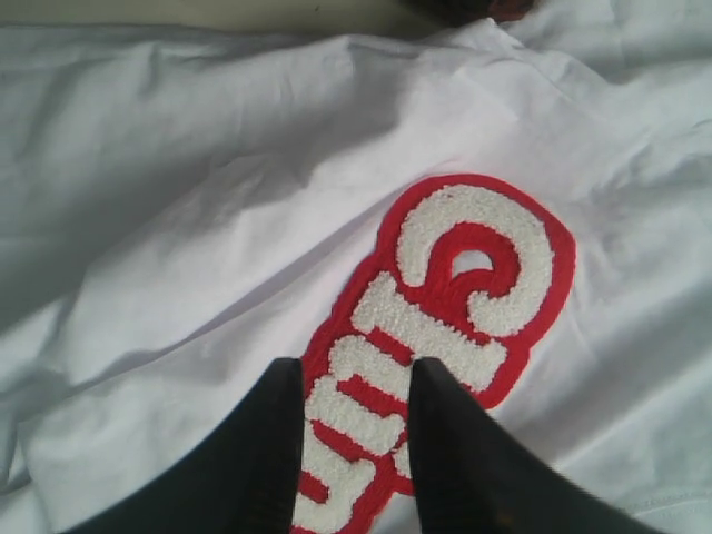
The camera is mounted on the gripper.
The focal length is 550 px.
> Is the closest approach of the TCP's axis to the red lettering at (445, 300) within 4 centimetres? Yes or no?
No.
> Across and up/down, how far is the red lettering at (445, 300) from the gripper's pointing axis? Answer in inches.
You'd move 1.7 inches to the right and 1.6 inches down.
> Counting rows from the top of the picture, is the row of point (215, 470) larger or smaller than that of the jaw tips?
The row number is larger for point (215, 470).
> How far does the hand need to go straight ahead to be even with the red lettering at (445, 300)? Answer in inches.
Something like 5.0 inches.
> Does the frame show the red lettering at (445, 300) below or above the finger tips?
The red lettering at (445, 300) appears above the finger tips in the frame.
